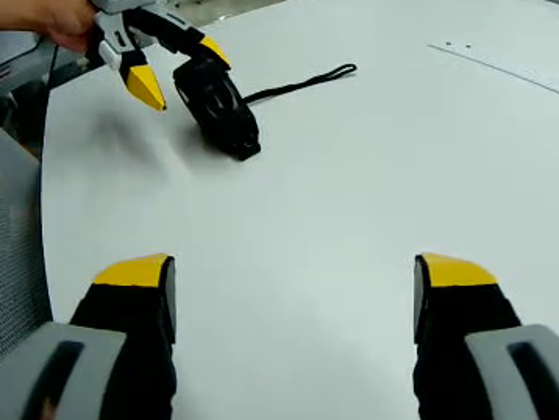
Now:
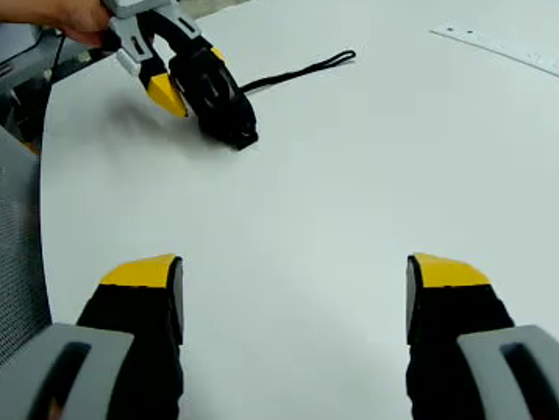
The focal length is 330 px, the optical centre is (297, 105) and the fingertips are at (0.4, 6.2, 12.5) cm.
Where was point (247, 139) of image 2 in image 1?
[250, 150]
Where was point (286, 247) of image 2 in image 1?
[287, 257]
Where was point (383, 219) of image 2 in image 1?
[383, 231]
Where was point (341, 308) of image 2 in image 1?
[340, 320]
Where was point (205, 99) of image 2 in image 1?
[208, 108]
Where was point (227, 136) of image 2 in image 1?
[230, 147]
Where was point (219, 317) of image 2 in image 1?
[217, 326]
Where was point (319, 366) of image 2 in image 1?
[318, 377]
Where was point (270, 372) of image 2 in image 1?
[269, 382]
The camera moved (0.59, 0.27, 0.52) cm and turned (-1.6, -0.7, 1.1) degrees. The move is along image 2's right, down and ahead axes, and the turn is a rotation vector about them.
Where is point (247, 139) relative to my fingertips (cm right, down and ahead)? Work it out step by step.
Same point in image 1: (250, 150)
Lens distortion: small
With the camera's turn undone = (250, 150) rotated by (1.6, 0.7, -1.1) degrees = (255, 141)
Disparity in x = 255 - 247 = 8 px, too small to triangulate
Depth by eye ≈ 30.4 cm
Right of the camera = (x - centre x) × depth / focal length = (247 - 297) × 30.4 / 330 = -4.6 cm
Down from the camera = (y - centre y) × depth / focal length = (139 - 105) × 30.4 / 330 = 3.1 cm
Offset = (right, down, depth) - fingertips = (-4.6, 3.1, 30.4) - (0.4, 6.2, 12.5) = (-5.0, -3.1, 17.9) cm
Between the fingers? no
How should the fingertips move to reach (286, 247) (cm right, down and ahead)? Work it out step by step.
Same point in image 1: (287, 257)
Lens distortion: too large to triangulate
Depth by eye ≈ 21.0 cm
Right of the camera ≈ -0.8 cm
Down from the camera ≈ 9.7 cm
Offset = (right, down, depth) - fingertips = (-0.8, 9.7, 21.0) - (0.4, 6.2, 12.5) = (-1.2, 3.5, 8.5) cm
Between the fingers? no
